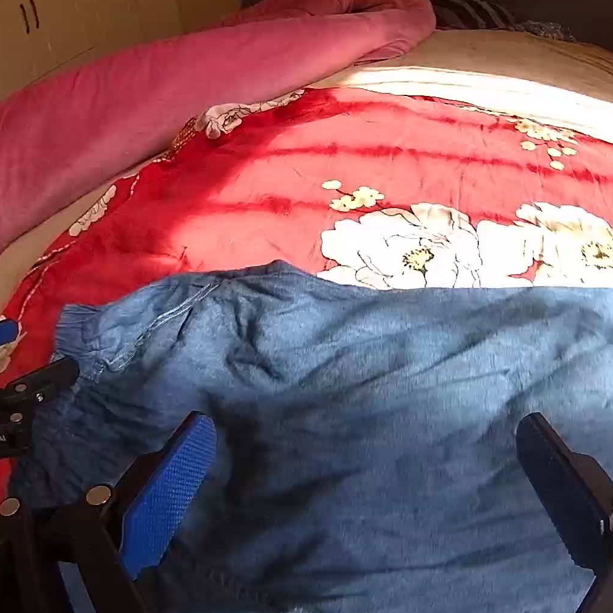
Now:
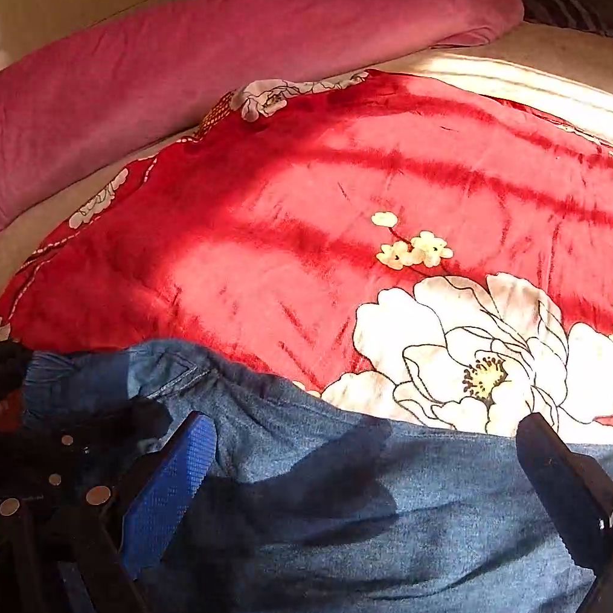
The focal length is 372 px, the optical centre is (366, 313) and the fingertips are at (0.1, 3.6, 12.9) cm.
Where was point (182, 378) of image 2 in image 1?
[197, 295]
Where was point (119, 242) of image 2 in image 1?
[125, 231]
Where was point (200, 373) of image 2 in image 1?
[214, 282]
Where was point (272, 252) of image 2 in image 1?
[253, 214]
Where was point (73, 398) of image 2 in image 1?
[103, 330]
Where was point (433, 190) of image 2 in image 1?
[364, 162]
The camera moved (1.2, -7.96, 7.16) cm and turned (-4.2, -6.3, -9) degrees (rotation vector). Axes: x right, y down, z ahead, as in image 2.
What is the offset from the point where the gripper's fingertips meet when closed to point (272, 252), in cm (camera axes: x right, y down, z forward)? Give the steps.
Match in image 1: (253, 214)
Lens distortion: too large to triangulate
Estimated depth ≈ 23.1 cm
Right of the camera ≈ -6.0 cm
Down from the camera ≈ -3.9 cm
Offset = (right, down, depth) − fingertips = (-6.0, -3.9, 23.1) − (0.1, 3.6, 12.9) = (-6.1, -7.5, 10.2) cm
Would the fingertips close on that exact spot? no
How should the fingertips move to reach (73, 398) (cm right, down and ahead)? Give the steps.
Match in image 1: (103, 330)
Lens distortion: too large to triangulate
Estimated depth ≈ 15.3 cm
Right of the camera ≈ -16.0 cm
Down from the camera ≈ 4.7 cm
Offset = (right, down, depth) − fingertips = (-16.0, 4.7, 15.3) − (0.1, 3.6, 12.9) = (-16.1, 1.1, 2.4) cm
Would the fingertips close on that exact spot? no
